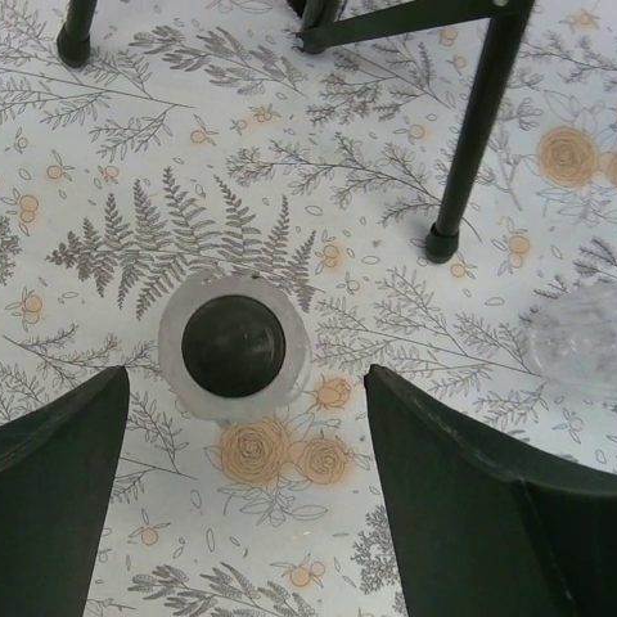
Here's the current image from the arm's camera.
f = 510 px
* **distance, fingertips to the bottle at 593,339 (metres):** 0.25
